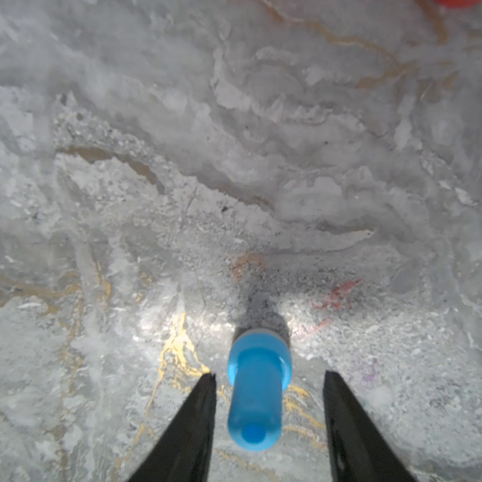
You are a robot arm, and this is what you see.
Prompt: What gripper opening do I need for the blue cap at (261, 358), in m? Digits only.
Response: 0.018

